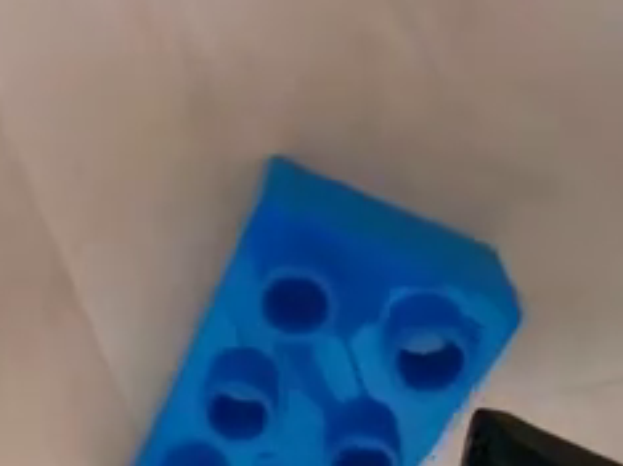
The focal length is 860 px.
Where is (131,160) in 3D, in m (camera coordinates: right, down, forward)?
(-0.025, -0.010, 0.120)

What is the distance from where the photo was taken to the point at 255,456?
120 millimetres

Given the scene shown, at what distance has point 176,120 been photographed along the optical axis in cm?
11.8

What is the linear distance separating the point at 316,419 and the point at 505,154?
0.139ft

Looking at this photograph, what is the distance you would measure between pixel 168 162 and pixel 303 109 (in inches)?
0.78

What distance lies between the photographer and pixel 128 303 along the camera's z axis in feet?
0.419

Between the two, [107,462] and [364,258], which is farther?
[107,462]

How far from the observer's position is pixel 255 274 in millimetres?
110

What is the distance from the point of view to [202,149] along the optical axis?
0.391 ft

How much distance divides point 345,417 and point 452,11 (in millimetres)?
53

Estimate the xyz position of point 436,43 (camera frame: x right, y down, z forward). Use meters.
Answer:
(0.015, -0.023, 0.114)

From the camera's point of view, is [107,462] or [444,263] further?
[107,462]

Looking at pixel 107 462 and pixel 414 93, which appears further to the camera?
pixel 107 462

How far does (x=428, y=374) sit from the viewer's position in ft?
0.378

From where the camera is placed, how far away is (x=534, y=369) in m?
0.129

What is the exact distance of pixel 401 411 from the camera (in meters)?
0.116
